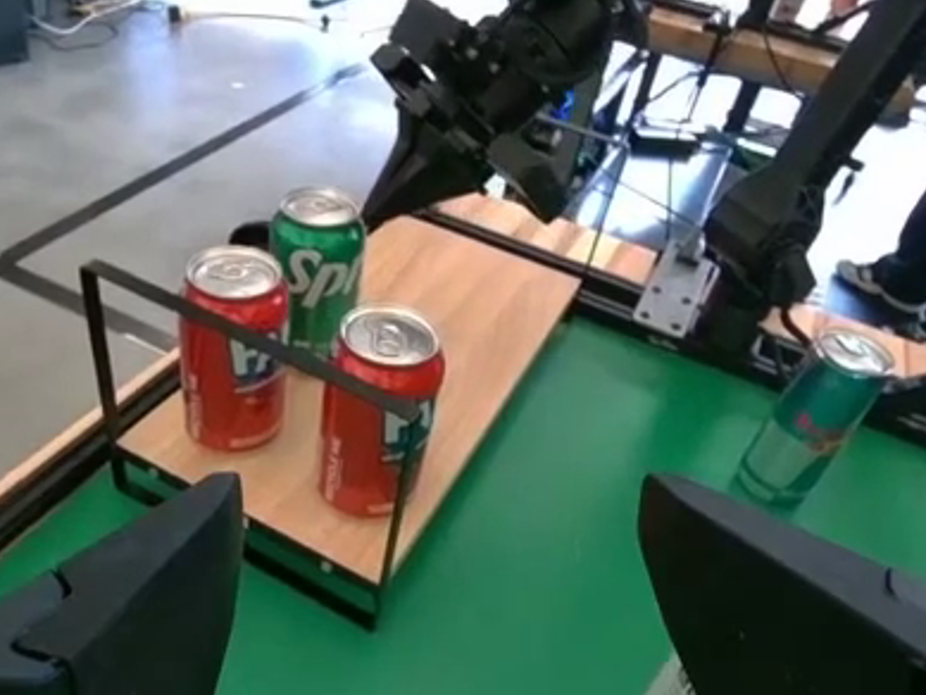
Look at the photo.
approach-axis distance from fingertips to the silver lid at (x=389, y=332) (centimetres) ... 31.4
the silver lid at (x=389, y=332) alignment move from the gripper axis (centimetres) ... left by 0.2, then down by 6.9
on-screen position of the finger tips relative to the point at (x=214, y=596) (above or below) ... above
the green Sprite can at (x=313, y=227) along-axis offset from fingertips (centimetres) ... 41.0
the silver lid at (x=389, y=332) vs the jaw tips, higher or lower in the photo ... higher
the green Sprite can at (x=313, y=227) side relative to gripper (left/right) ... left
